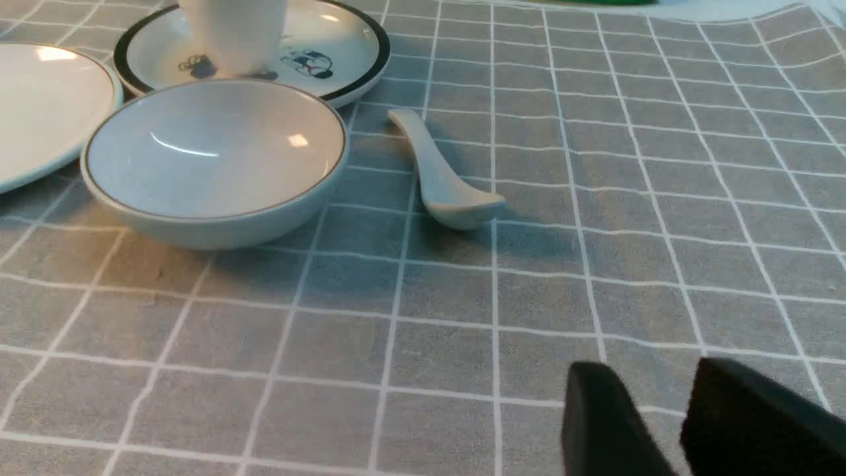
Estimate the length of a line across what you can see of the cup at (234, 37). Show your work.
True size ≈ 5.7 cm
Endpoints: (194, 37), (281, 37)
Size in the image = 281 - 194 = 87 px
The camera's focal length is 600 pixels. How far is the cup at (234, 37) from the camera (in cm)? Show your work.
Depth = focal length · true size / size in the image = 600 · 5.7 / 87 = 39.3 cm
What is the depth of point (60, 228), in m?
0.311
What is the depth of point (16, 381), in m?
0.245
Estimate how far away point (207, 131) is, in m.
0.345
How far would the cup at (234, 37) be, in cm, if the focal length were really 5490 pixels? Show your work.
Depth = focal length · true size / size in the image = 5490 · 5.7 / 87 = 359.7 cm
